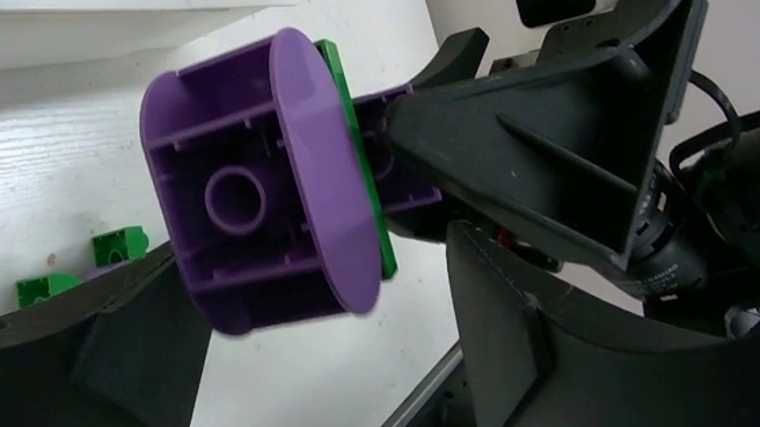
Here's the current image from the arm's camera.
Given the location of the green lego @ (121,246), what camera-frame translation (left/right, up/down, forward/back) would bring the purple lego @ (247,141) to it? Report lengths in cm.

Left 9.5 centimetres, down 4.3 centimetres, forward 15.0 centimetres

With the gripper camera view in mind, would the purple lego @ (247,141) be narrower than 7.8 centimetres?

Yes

